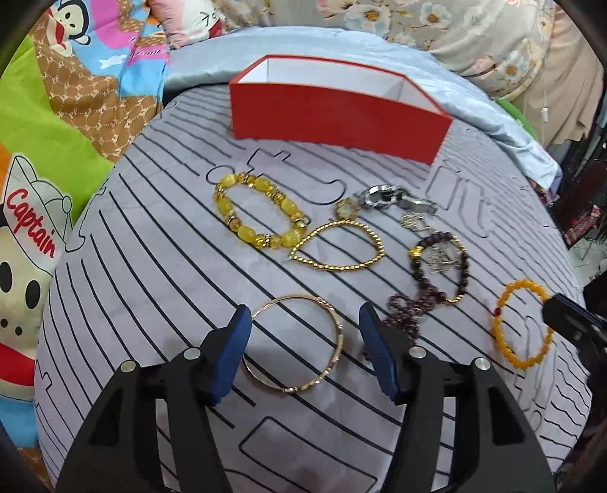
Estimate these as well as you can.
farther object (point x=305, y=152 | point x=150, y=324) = point x=305, y=152
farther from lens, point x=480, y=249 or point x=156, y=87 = point x=156, y=87
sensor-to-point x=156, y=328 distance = 0.12 m
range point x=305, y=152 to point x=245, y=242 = 0.12 m
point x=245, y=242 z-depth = 0.16 m
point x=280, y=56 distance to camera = 0.28 m
